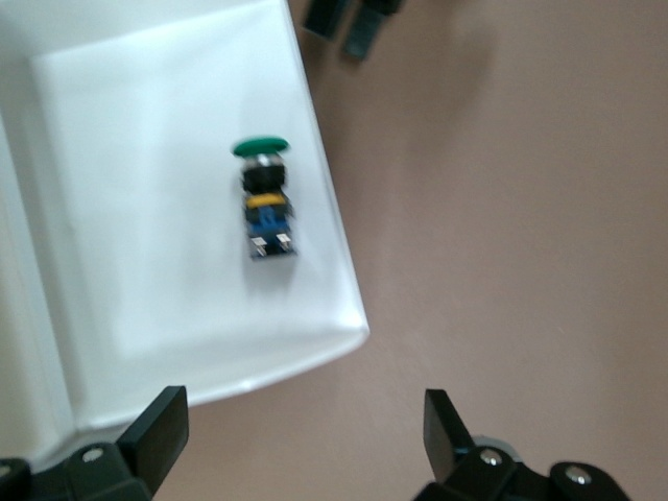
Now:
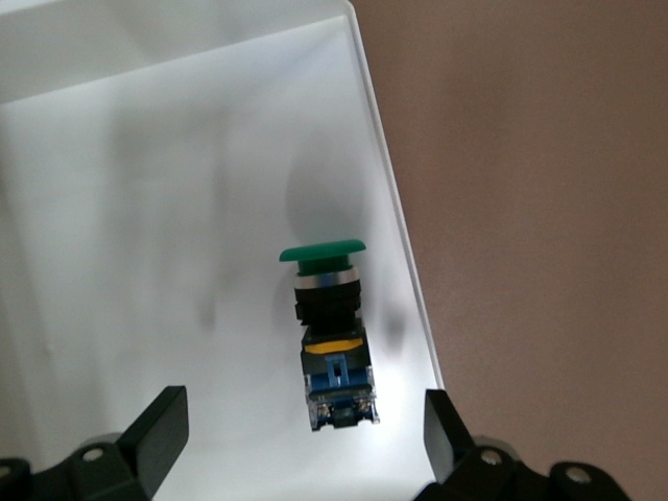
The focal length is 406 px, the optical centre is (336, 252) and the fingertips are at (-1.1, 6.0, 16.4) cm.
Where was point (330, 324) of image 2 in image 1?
[263, 190]
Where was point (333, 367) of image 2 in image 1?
[264, 217]
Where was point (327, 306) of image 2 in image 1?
[262, 179]
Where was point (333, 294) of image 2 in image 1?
[266, 171]
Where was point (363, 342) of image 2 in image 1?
[286, 203]
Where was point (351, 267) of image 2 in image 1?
[279, 157]
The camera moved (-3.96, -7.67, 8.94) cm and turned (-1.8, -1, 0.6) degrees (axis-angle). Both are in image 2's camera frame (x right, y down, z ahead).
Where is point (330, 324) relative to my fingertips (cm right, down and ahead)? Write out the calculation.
In image 1: (263, 190)
Lens distortion: small
Without the rotation = (263, 190) rotated by (1.8, 1, -0.6) degrees = (269, 178)
Shift in y = 178 - 324 = -146 px
Pixels from centre = 178 - 252 = -74 px
Depth = (focal length * move down - pixels from centre * move ahead) / shift = (406 * (-7.67) - (-74) * 8.94) / (-146) = (-3114.02 - (-661.56)) / (-146) = -2452.46 / (-146) = 16.8 cm
Right of the camera = (x - centre x) * depth / focal length = (330 - 336) * 16.8 / 406 = -0.2 cm
Down from the camera = (y - centre y) * depth / focal length = (324 - 252) * 16.8 / 406 = 3.0 cm
Offset = (right, down, depth) - fingertips = (-0.2, 3.0, 16.8) - (-1.1, 6.0, 16.4) = (0.9, -3.0, 0.4) cm
If I closed now, would that point be between the fingertips? no
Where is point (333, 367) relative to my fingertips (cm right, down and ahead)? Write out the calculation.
In image 1: (264, 217)
Lens distortion: small
Without the rotation = (264, 217) rotated by (1.8, 1, -0.6) degrees = (271, 205)
Shift in y = 205 - 367 = -162 px
Pixels from centre = 205 - 252 = -47 px
Depth = (focal length * move down - pixels from centre * move ahead) / shift = (406 * (-7.67) - (-47) * 8.94) / (-162) = (-3114.02 - (-420.18)) / (-162) = -2693.84 / (-162) = 16.6 cm
Right of the camera = (x - centre x) * depth / focal length = (333 - 336) * 16.6 / 406 = -0.1 cm
Down from the camera = (y - centre y) * depth / focal length = (367 - 252) * 16.6 / 406 = 4.7 cm
Offset = (right, down, depth) - fingertips = (-0.1, 4.7, 16.6) - (-1.1, 6.0, 16.4) = (1.0, -1.3, 0.2) cm
If I closed now, would that point be between the fingertips? maybe
